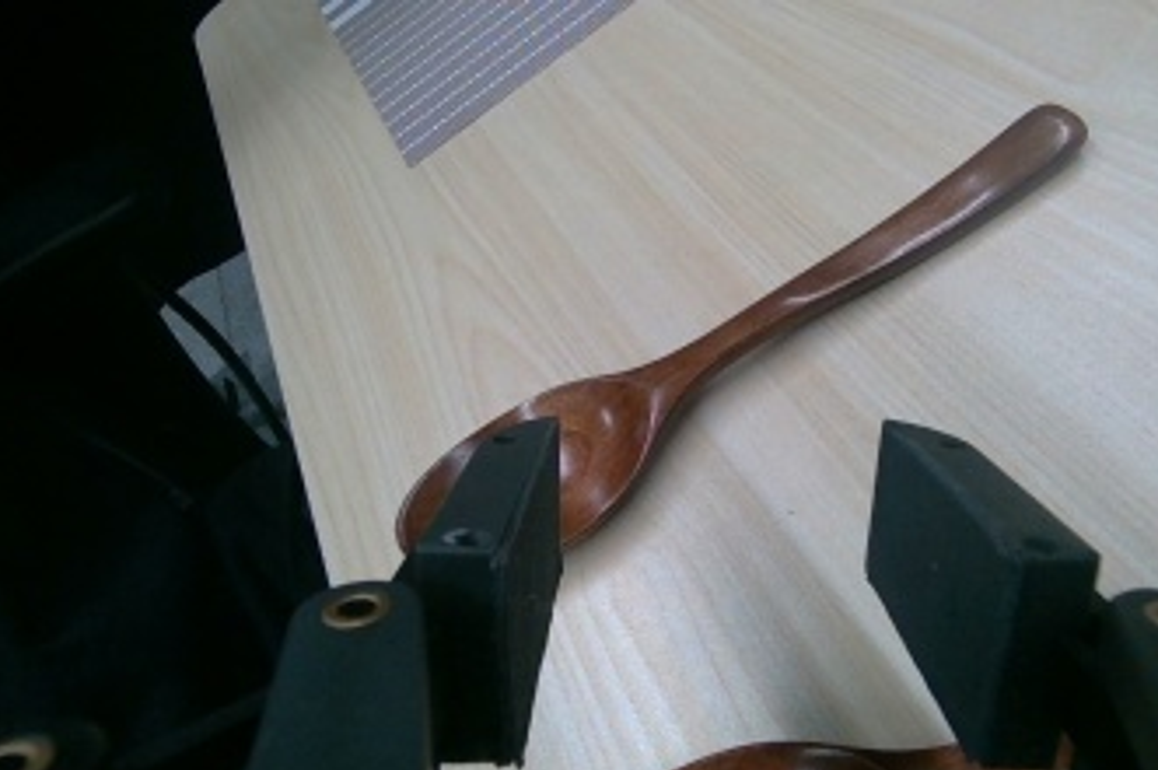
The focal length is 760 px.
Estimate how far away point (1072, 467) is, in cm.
14.3
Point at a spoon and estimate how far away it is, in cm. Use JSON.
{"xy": [613, 411], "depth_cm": 17.7}
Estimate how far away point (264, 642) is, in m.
0.33
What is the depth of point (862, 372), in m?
0.17
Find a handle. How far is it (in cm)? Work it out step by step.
Location: (1012, 166)
Opposite edges: (669, 390), (1077, 119)
Span in pixels = √((1077 − 669)² + (390 − 119)²) = 490 px
Actual span ≈ 11.1 cm
Depth = focal length × actual span ÷ span in pixels = 760 × 11.1 ÷ 490 = 17.2 cm
